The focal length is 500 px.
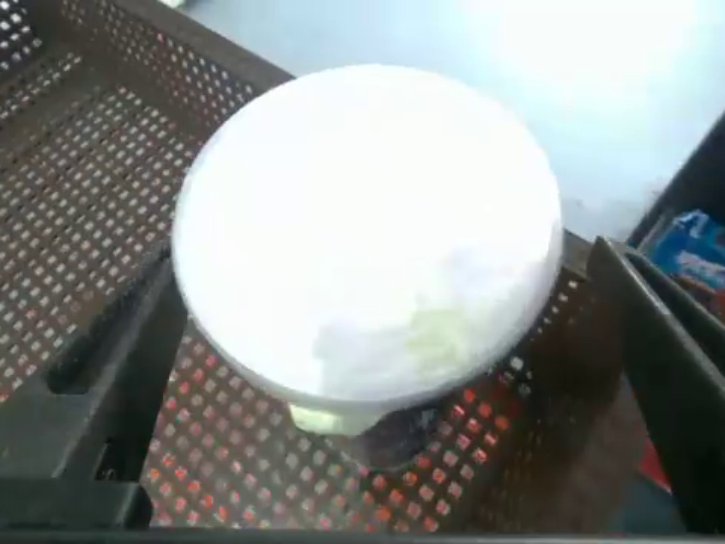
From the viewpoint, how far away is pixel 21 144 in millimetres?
368

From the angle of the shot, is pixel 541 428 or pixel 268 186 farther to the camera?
pixel 541 428

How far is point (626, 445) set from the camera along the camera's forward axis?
20.1 cm

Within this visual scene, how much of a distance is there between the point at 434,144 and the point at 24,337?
0.316 meters

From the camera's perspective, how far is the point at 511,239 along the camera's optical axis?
3.96 inches

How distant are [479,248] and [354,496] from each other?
0.222 meters

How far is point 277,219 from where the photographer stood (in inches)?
4.15

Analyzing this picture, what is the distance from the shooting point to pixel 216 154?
11.5cm

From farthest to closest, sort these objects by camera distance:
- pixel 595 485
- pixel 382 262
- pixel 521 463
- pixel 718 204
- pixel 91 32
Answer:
pixel 718 204 > pixel 91 32 > pixel 521 463 > pixel 595 485 > pixel 382 262

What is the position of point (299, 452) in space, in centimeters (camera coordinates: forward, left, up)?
(28.6, 3.6, -10.4)

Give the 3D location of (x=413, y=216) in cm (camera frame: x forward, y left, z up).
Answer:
(10.3, -1.0, 1.1)

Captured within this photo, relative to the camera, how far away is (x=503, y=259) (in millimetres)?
98

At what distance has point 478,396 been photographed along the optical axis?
0.289 m

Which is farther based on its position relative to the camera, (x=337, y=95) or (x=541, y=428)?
(x=541, y=428)

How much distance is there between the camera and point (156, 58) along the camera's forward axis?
328 mm

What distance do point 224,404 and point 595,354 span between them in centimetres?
20.7

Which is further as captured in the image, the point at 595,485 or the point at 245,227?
the point at 595,485

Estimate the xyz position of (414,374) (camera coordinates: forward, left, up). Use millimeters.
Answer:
(90, -9, -18)

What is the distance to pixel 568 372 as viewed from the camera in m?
0.266

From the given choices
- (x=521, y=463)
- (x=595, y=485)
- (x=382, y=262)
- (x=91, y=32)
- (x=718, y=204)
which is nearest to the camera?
(x=382, y=262)

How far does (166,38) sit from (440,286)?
29.2 cm

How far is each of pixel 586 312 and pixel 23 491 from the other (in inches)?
9.28

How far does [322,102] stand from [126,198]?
10.78 inches
